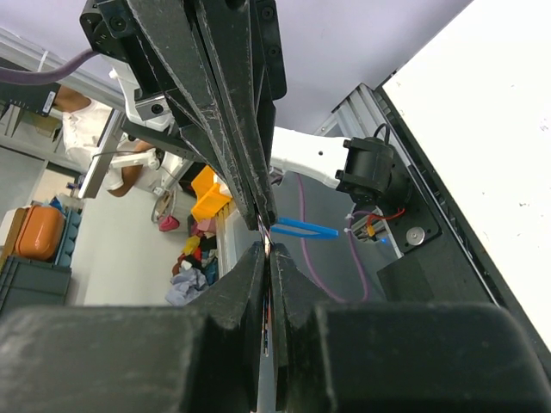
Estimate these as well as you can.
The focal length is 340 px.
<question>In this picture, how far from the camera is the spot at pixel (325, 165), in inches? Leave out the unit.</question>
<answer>18.8</answer>
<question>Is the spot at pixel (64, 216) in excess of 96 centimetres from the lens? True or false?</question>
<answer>True.</answer>
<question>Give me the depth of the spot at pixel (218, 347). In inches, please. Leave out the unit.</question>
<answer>1.8</answer>
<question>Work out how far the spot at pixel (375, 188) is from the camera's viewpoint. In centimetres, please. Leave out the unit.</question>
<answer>46.5</answer>
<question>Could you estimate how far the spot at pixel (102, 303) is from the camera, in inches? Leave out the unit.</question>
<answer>86.5</answer>
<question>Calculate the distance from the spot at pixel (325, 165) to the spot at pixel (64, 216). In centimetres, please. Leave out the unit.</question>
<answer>245.4</answer>
